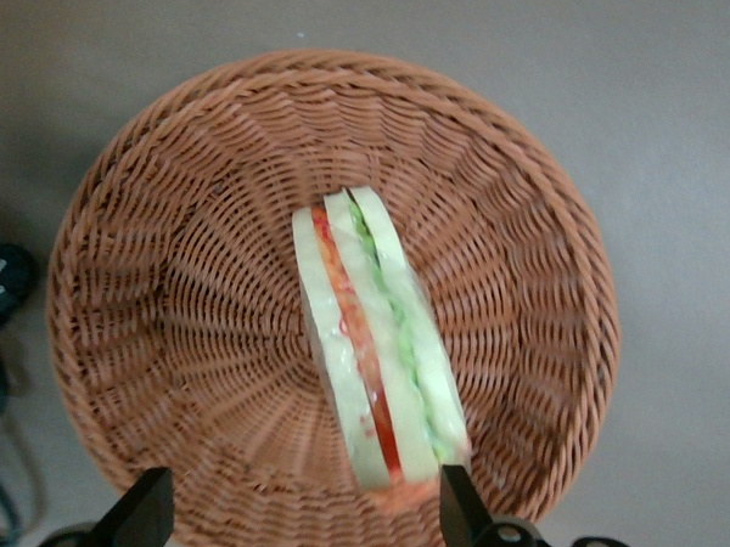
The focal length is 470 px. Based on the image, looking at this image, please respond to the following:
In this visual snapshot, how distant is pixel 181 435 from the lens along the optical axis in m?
0.29

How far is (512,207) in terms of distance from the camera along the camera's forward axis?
0.781ft

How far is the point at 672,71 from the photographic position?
9.83 inches

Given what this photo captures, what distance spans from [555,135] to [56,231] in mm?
302

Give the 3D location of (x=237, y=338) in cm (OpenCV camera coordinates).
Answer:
(-7.7, 3.9, 28.5)

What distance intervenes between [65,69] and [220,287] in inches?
5.95

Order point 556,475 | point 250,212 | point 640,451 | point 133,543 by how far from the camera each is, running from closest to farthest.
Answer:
1. point 133,543
2. point 556,475
3. point 250,212
4. point 640,451

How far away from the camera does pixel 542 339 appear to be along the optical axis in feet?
0.84

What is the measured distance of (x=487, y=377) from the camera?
27.6 cm

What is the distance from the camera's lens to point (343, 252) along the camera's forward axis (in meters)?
0.23

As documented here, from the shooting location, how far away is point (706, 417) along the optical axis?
0.935 ft

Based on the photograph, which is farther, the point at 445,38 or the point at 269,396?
the point at 269,396

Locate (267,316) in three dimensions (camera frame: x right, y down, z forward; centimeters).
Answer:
(-5.8, 2.6, 28.0)

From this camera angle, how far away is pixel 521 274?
260mm

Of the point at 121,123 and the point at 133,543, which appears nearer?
the point at 133,543

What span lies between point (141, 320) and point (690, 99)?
0.33 meters

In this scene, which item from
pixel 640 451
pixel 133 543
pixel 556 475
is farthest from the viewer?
pixel 640 451

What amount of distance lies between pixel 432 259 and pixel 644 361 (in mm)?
147

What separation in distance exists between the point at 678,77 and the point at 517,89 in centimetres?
8.4

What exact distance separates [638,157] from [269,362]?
9.52 inches

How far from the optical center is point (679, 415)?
0.29 metres

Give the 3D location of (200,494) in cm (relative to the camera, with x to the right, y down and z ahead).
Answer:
(-10.0, 13.4, 28.2)
